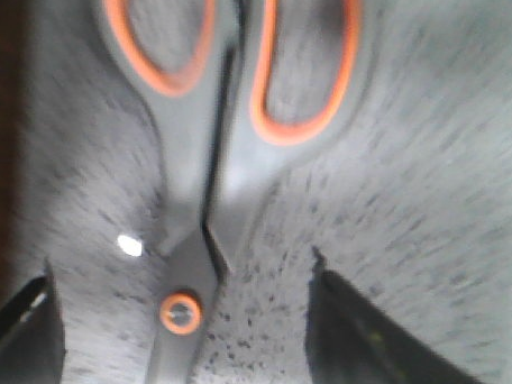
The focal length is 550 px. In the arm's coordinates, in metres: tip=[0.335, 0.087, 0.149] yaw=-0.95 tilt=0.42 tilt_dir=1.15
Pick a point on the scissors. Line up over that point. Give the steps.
Scissors: pixel (194, 188)
Spot straight below the gripper: (215, 276)
Offset right in the image ~ -0.005 m
Offset up in the image ~ 0.026 m
Image right, in the arm's axes = (cos(yaw), sin(yaw)) = (cos(-0.95), sin(-0.95)) = (0.582, -0.813)
Image up, in the arm's axes = (-sin(yaw), cos(yaw)) = (0.813, 0.582)
Move = offset right * image right + offset up * image up = -0.005 * (0.582, -0.813) + 0.026 * (0.813, 0.582) = (0.018, 0.019) m
Target = tip + move = (0.335, 0.087) + (0.018, 0.019) = (0.353, 0.106) m
Distance to move = sqrt(0.018**2 + 0.019**2) = 0.026 m
Lined up already (within 0.02 m)? 0.026 >= 0.02, so no
